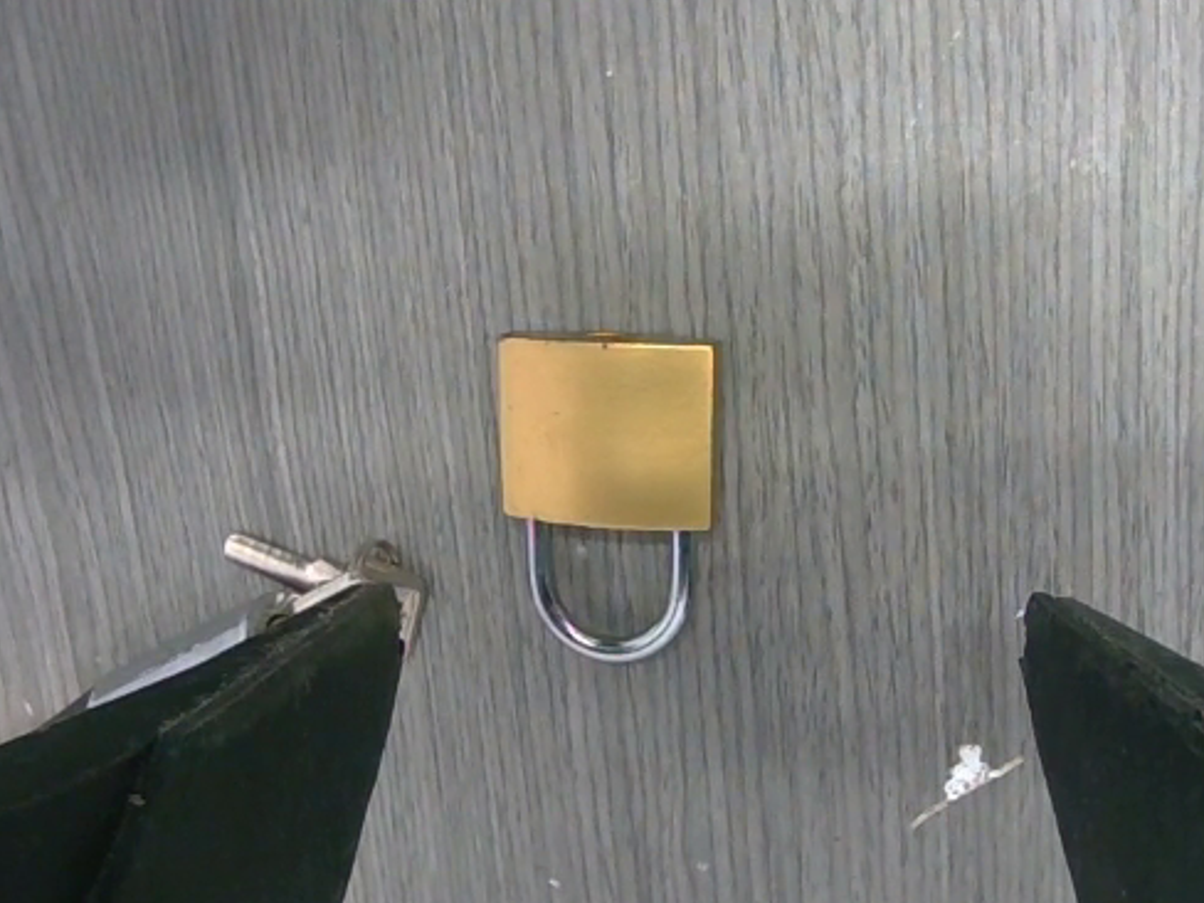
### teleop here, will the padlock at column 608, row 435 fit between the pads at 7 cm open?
yes

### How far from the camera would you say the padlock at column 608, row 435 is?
approximately 0.175 m

